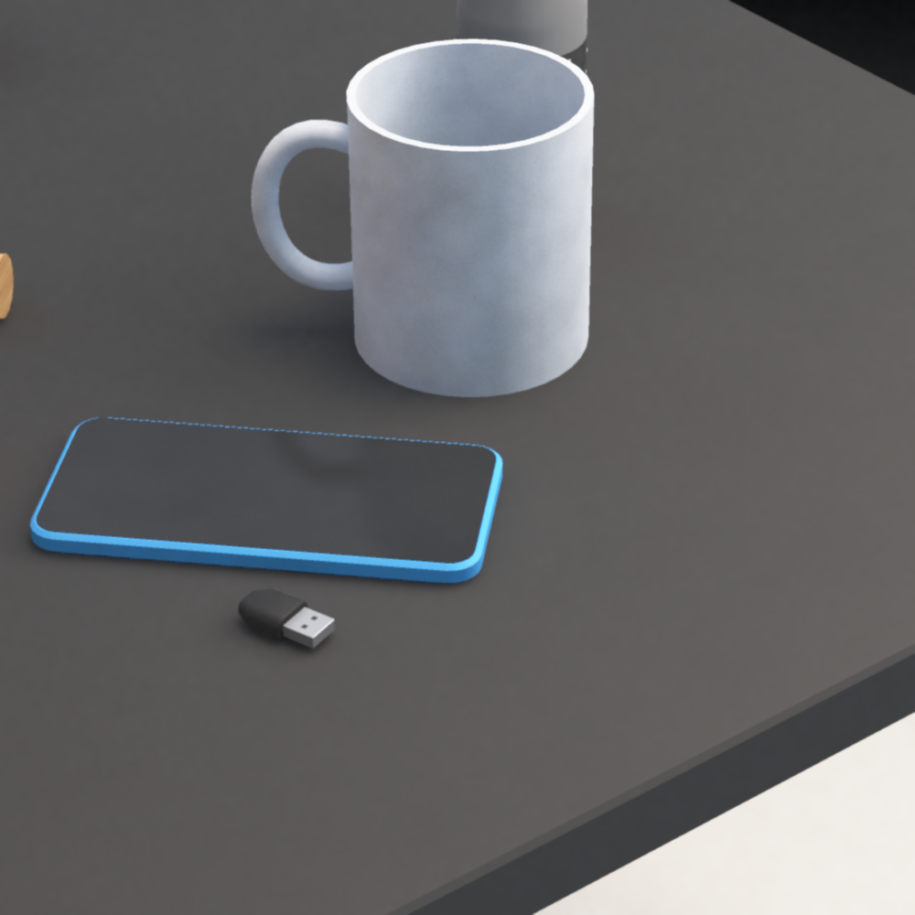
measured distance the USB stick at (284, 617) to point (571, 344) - 191 mm.
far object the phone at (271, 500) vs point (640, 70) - Point (640, 70).
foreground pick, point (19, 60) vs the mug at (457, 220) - The mug at (457, 220).
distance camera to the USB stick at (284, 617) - 890 mm.
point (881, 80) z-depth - 1226 mm.
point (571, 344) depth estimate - 1025 mm.
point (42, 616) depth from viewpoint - 906 mm.
